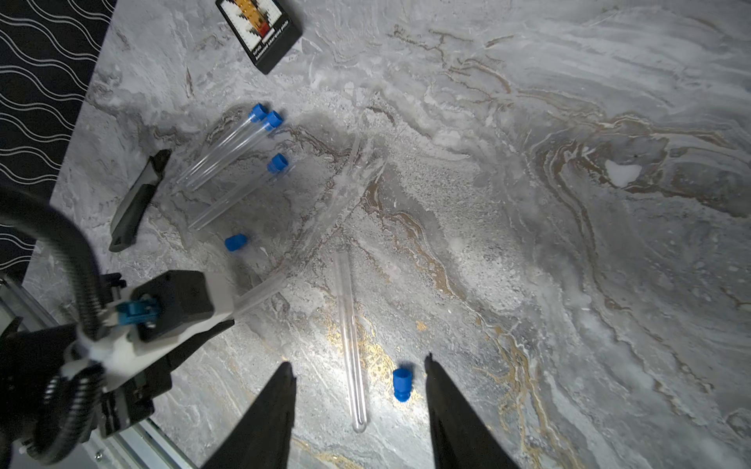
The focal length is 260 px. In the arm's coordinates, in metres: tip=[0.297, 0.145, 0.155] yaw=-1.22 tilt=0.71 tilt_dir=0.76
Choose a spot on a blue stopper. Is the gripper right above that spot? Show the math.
Blue stopper: at (403, 375)
Going straight down, the gripper lands at: (419, 322)
Offset right in the image: about -0.013 m
Offset up in the image: about -0.039 m
Image right, in the arm's axes = (cos(yaw), sin(yaw)) = (cos(-1.22), sin(-1.22)) = (0.344, -0.939)
Image up, in the arm's axes = (-sin(yaw), cos(yaw)) = (0.939, 0.344)
Move = offset right * image right + offset up * image up = -0.013 * (0.344, -0.939) + (-0.039) * (0.939, 0.344) = (-0.041, -0.001) m
Target = tip + move = (0.297, 0.145) + (-0.041, -0.001) = (0.256, 0.144) m
Length of the move = sqrt((-0.041)^2 + (-0.001)^2) = 0.041 m
Lined up (within 0.02 m)? 0.041 >= 0.02, so no
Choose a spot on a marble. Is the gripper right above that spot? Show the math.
Marble: at (517, 147)
Going straight down, the gripper lands at: (419, 322)
Offset right in the image: about 0.087 m
Offset up in the image: about 0.139 m
Image right, in the arm's axes = (cos(yaw), sin(yaw)) = (cos(-1.22), sin(-1.22)) = (0.344, -0.939)
Image up, in the arm's axes = (-sin(yaw), cos(yaw)) = (0.939, 0.344)
Move = offset right * image right + offset up * image up = 0.087 * (0.344, -0.939) + 0.139 * (0.939, 0.344) = (0.160, -0.034) m
Target = tip + move = (0.297, 0.145) + (0.160, -0.034) = (0.457, 0.111) m
Length of the move = sqrt(0.160^2 + (-0.034)^2) = 0.164 m
Lined up (within 0.02 m)? 0.164 >= 0.02, so no
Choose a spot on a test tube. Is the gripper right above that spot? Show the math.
Test tube: at (342, 277)
Going straight down, the gripper lands at: (419, 322)
Offset right in the image: about -0.074 m
Offset up in the image: about 0.036 m
Image right, in the arm's axes = (cos(yaw), sin(yaw)) = (cos(-1.22), sin(-1.22)) = (0.344, -0.939)
Image up, in the arm's axes = (-sin(yaw), cos(yaw)) = (0.939, 0.344)
Move = offset right * image right + offset up * image up = -0.074 * (0.344, -0.939) + 0.036 * (0.939, 0.344) = (0.008, 0.082) m
Target = tip + move = (0.297, 0.145) + (0.008, 0.082) = (0.305, 0.227) m
Length of the move = sqrt(0.008^2 + 0.082^2) = 0.082 m
Lined up (within 0.02 m)? 0.082 >= 0.02, so no
